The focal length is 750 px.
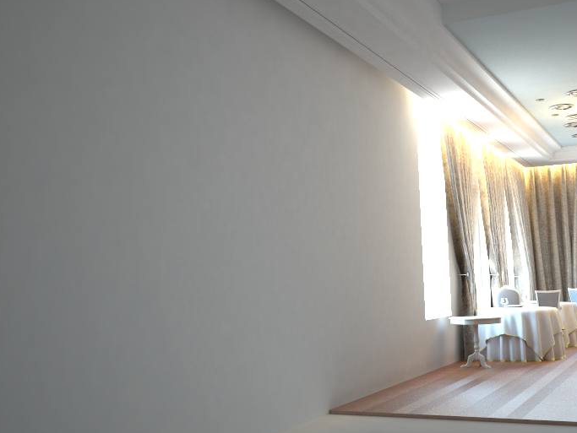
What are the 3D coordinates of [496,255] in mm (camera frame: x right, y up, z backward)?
(4185, -785, -14920)

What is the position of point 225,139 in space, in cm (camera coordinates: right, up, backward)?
(-55, 68, -663)

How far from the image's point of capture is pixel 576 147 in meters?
16.7

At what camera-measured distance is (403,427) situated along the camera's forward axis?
7.17m

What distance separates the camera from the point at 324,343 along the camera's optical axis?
811 cm

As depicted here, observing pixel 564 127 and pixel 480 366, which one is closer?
pixel 480 366

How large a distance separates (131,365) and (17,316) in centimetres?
108

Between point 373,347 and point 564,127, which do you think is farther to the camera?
point 564,127

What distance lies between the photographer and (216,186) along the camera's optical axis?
6.45 metres

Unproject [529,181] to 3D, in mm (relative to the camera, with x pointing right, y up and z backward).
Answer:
(5928, 849, -18131)

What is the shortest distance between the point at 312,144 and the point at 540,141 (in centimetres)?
900

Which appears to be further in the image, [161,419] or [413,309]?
[413,309]

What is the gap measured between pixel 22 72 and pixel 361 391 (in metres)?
5.72

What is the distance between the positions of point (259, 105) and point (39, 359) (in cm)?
342

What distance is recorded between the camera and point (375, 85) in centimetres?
998

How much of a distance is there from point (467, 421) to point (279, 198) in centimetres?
286

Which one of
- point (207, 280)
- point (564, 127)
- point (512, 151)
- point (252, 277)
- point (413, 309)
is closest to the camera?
point (207, 280)

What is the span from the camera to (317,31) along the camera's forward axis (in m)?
8.45

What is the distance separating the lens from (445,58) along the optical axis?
31.1 feet

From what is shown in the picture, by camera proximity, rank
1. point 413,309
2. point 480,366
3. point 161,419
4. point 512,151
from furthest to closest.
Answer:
point 512,151
point 480,366
point 413,309
point 161,419

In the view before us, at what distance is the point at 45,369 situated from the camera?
15.4 feet

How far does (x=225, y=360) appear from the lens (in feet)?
21.1

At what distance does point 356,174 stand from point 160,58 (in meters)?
3.87
